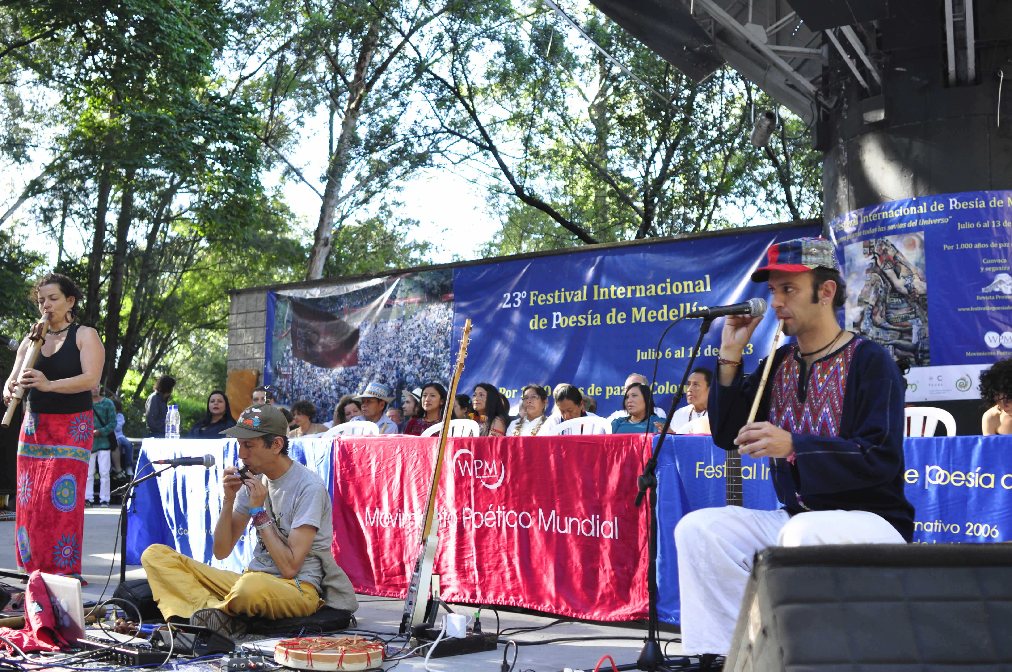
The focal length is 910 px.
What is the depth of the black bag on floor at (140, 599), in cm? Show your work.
Edges: (118, 585), (163, 618)
Physical size ≈ 31.1 cm
Size in pixels = sqrt((163 - 118)^2 + (618 - 585)^2) = 56 px
Distance = focal length * physical size / size in pixels = 910 * 31.1 / 56 = 505.4 cm
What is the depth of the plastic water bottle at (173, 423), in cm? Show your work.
Edges: (173, 404), (172, 438)
Physical size ≈ 31.3 cm
Size in pixels = sqrt((173 - 172)^2 + (438 - 404)^2) = 34 px
Distance = focal length * physical size / size in pixels = 910 * 31.3 / 34 = 837.7 cm
